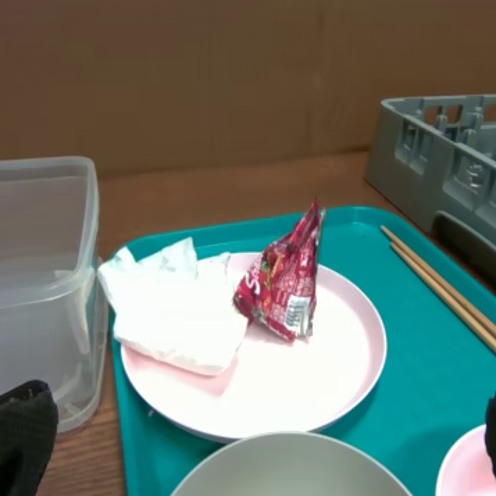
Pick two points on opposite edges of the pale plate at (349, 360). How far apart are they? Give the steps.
Physical size ≈ 16.8 cm
Edges: (159, 413), (382, 322)
Size in pixels = √((382 - 159)² + (413 - 322)²) = 241 px
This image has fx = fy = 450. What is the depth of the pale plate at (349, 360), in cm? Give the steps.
Distance = focal length · physical size / size in pixels = 450 · 16.8 / 241 = 31.4 cm
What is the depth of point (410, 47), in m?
0.634
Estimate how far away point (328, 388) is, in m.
0.300
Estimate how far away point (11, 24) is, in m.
0.471
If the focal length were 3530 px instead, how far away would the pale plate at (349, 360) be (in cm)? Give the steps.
Distance = focal length · physical size / size in pixels = 3530 · 16.8 / 241 = 246.1 cm
